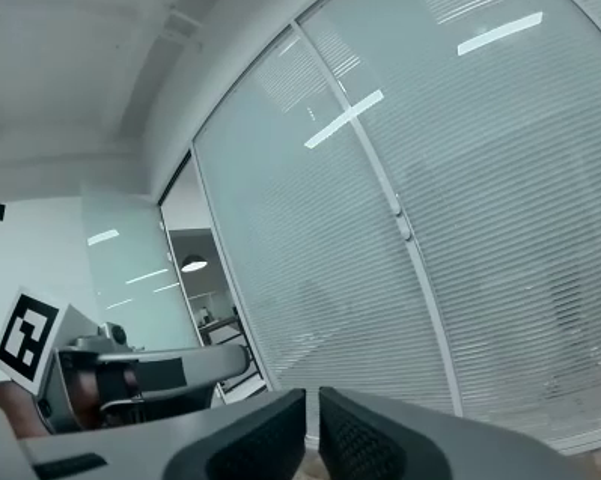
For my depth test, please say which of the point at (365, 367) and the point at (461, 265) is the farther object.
point at (365, 367)
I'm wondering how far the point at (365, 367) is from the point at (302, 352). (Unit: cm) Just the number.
39.1
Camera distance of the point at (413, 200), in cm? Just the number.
81.7
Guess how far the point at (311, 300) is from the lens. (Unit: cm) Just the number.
113.9
